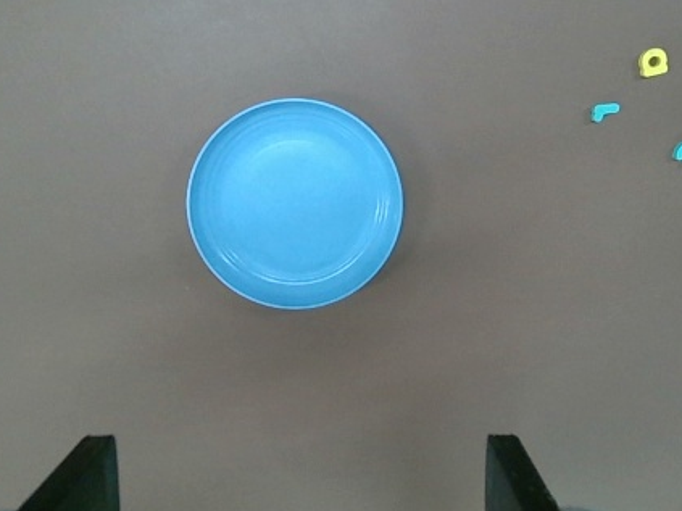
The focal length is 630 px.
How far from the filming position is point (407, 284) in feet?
2.053

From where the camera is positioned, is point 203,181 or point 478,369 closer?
point 203,181

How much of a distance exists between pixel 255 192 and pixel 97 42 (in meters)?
0.193

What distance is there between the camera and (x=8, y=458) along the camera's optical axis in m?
0.647

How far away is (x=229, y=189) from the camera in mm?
582

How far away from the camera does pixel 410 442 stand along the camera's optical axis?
674 mm

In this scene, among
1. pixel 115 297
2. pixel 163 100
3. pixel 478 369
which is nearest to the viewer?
pixel 163 100

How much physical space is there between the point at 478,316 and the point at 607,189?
180 mm

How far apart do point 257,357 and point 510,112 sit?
0.345 metres

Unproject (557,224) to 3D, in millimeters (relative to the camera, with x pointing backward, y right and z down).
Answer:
(-620, 215, -31)

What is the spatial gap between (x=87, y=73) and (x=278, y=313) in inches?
11.24

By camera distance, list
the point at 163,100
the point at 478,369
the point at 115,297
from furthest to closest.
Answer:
1. the point at 478,369
2. the point at 115,297
3. the point at 163,100

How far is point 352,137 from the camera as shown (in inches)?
22.54

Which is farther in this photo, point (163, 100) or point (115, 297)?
point (115, 297)

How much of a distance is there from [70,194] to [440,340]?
0.388 meters

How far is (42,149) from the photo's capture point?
22.25 inches

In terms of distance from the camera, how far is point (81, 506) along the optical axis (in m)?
0.133

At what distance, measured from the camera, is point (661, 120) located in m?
0.598

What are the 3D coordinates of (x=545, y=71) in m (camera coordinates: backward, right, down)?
(-0.578, 0.194, -0.174)

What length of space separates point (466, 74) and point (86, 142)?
1.172ft

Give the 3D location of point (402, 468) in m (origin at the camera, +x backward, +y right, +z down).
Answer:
(-0.681, 0.065, 0.226)

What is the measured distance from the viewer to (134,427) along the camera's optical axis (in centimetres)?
64.7

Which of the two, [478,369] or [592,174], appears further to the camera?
[478,369]
